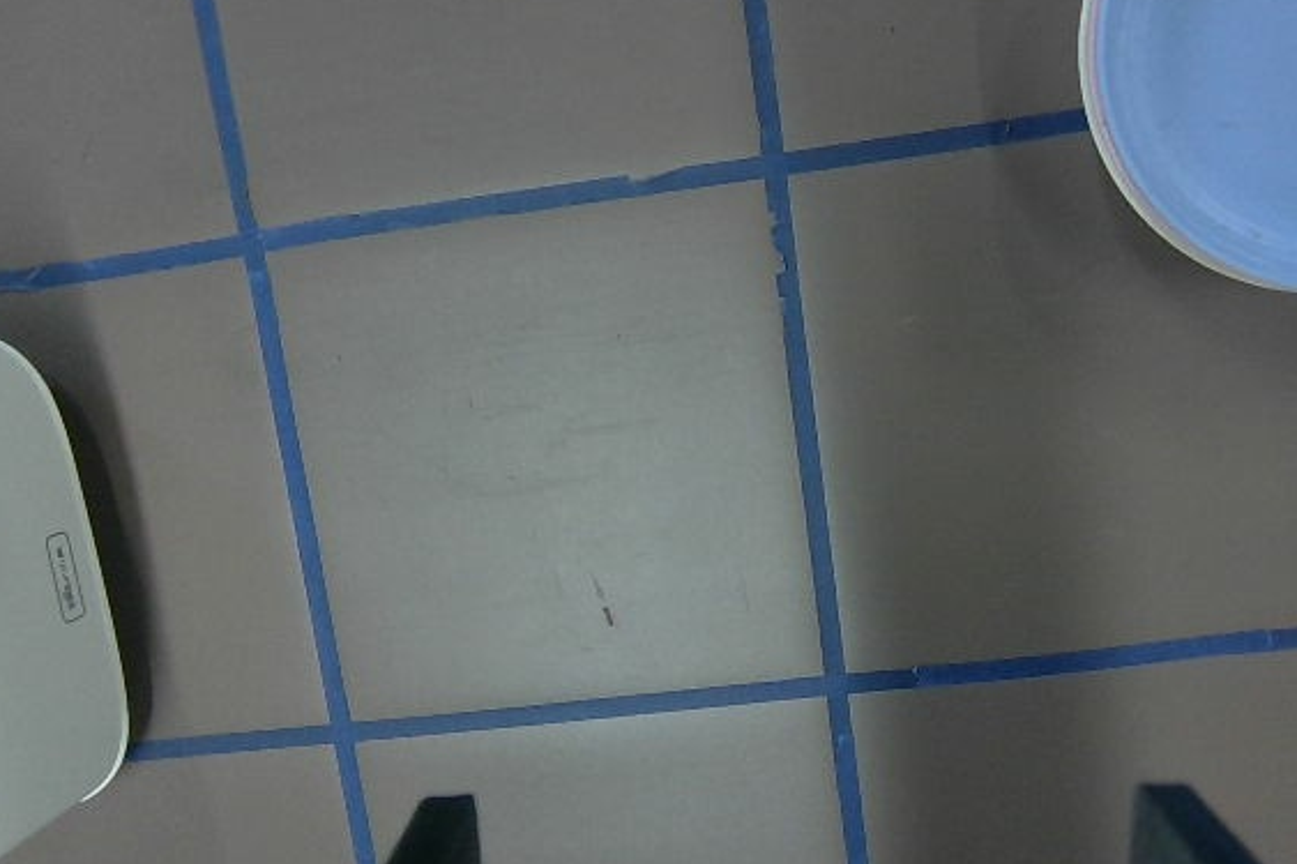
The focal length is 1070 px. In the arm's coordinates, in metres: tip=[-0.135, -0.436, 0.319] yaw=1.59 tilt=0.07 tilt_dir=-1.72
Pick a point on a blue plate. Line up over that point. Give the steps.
Blue plate: pixel (1265, 17)
Going straight down, the gripper lands at: (795, 482)
Error right in the image ≈ 0.195 m
Error up in the image ≈ 0.193 m
Image right, in the arm's axes = (cos(yaw), sin(yaw)) = (cos(1.59), sin(1.59)) = (-0.019, 1.000)
Image up, in the arm's axes = (-sin(yaw), cos(yaw)) = (-1.000, -0.019)
Move = error right × image right + error up × image up = 0.195 × (-0.019, 1.000) + 0.193 × (-1.000, -0.019) = (-0.197, 0.191) m
Target = tip + move = (-0.135, -0.436) + (-0.197, 0.191) = (-0.332, -0.245) m
Length of the move = √((-0.197)² + 0.191²) = 0.274 m
Lined up before the move (within 0.02 m)? 0.274 ≥ 0.02, so no
